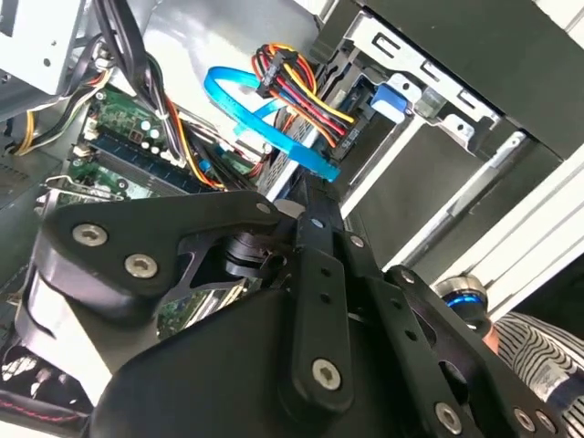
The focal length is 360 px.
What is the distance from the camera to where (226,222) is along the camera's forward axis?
98mm

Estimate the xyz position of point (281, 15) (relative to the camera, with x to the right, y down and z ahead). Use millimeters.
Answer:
(-7, -163, 291)

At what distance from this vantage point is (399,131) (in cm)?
18.4

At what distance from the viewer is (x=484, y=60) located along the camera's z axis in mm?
147

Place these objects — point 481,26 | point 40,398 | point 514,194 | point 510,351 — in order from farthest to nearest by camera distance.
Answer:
point 510,351 → point 40,398 → point 514,194 → point 481,26

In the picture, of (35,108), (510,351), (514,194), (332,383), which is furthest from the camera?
(510,351)

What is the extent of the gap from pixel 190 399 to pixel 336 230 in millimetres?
82

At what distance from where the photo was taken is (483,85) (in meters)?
0.152

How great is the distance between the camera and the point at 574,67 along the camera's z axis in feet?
0.487

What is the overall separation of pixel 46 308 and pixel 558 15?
1.315 feet

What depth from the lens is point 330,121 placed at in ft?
0.585

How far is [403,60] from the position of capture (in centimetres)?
15.2

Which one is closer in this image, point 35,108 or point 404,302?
point 404,302

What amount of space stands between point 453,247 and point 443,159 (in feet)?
0.221

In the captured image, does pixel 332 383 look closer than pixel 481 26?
Yes

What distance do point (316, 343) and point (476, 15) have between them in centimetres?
14.1

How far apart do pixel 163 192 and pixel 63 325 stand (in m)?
0.292

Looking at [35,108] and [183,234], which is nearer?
[183,234]

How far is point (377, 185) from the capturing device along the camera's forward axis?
322mm

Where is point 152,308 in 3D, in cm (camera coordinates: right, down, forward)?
(-2.7, 1.8, 7.0)

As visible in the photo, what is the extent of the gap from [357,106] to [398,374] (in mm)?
139

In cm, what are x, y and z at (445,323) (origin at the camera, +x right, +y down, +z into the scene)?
(4.4, 3.0, 10.2)

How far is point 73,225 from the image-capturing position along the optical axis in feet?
0.236
